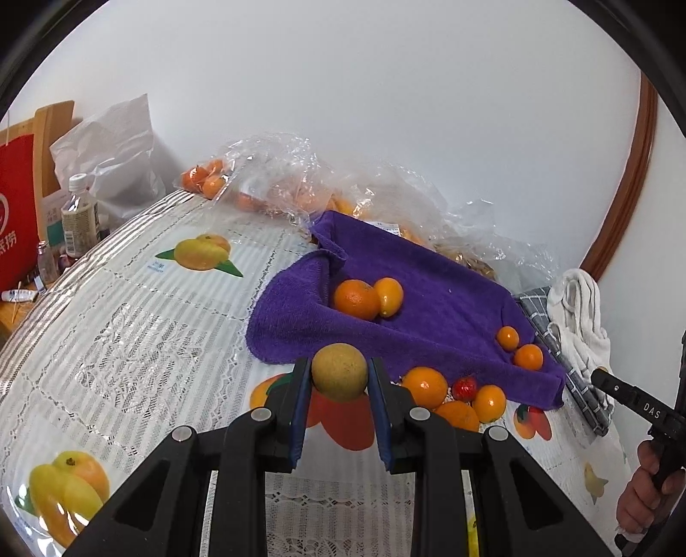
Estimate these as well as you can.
The distance of pixel (157, 220) from the round yellow-green fruit at (339, 370) is about 27.5cm.
Between the round yellow-green fruit at (339, 370) and pixel (527, 181), the one lying at greater depth is pixel (527, 181).
From the lens, pixel (315, 99) is about 35.5cm away.
The estimated depth of pixel (465, 99) from the camera is 33.7cm.
